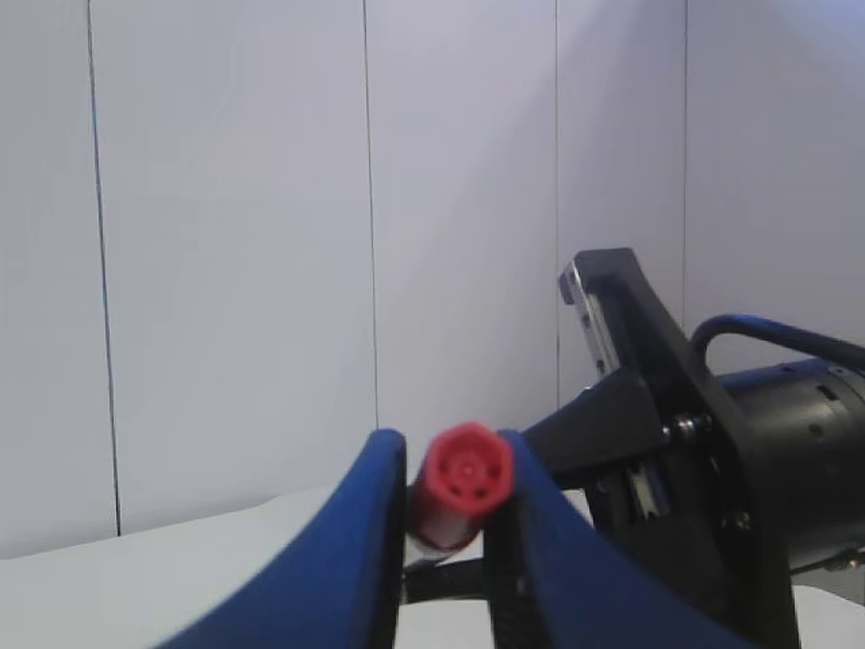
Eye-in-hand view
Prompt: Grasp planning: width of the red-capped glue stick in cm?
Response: Just about 1.1 cm.

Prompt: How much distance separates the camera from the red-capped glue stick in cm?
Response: Estimated at 9.1 cm.

